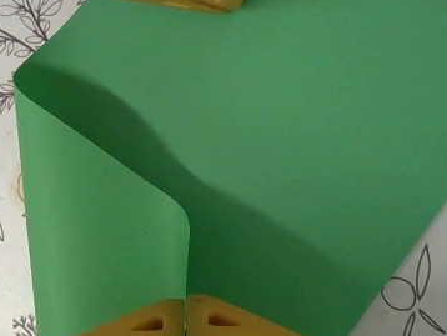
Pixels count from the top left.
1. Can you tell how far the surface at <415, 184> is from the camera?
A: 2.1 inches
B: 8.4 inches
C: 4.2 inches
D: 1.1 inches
C
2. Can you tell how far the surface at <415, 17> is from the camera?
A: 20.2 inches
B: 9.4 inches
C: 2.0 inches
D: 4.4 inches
D
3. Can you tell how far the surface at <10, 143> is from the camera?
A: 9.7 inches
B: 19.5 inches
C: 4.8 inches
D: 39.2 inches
C
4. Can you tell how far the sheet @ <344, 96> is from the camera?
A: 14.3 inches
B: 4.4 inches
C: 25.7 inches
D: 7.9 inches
B
